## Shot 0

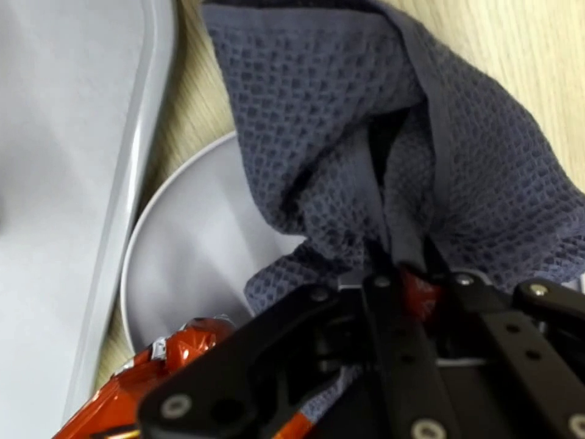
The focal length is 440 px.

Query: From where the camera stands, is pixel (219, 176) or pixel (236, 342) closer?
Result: pixel (236, 342)
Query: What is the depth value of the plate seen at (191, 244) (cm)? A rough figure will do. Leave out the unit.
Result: 26
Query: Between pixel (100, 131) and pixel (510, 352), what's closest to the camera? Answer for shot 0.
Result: pixel (510, 352)
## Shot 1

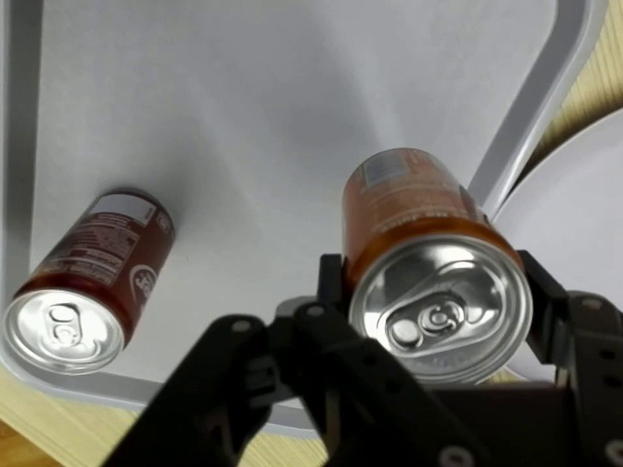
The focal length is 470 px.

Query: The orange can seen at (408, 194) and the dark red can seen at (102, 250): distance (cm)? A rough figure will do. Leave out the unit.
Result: 17
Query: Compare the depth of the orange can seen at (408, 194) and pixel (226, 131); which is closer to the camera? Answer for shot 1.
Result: orange can seen at (408, 194)
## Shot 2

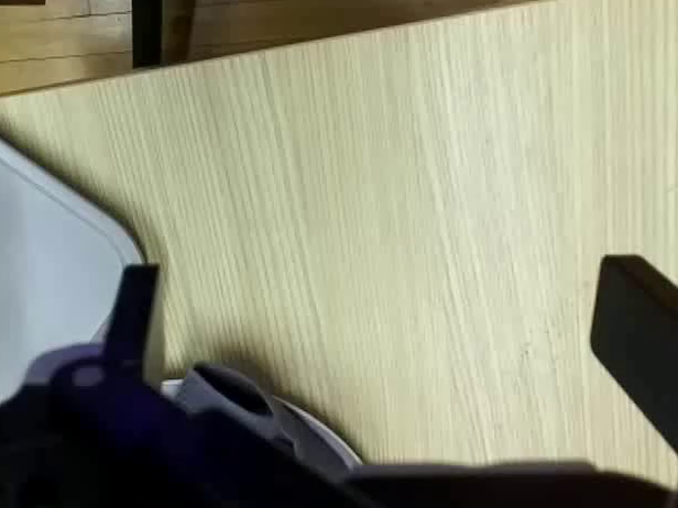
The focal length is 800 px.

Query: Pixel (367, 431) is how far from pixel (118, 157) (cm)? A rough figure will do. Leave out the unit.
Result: 25
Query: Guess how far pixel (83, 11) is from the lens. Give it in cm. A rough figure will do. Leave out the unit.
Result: 119
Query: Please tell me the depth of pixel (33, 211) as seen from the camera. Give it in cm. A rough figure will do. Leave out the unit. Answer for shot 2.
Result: 52
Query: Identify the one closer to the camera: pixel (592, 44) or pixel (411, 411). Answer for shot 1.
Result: pixel (411, 411)
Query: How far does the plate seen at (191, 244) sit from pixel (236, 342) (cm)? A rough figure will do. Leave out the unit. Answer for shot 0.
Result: 16
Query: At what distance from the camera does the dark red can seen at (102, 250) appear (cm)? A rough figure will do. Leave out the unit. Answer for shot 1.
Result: 25
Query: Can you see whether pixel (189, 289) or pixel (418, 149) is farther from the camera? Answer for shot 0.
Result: pixel (189, 289)
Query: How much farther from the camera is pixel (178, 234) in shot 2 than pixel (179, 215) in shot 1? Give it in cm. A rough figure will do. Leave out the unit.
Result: 20
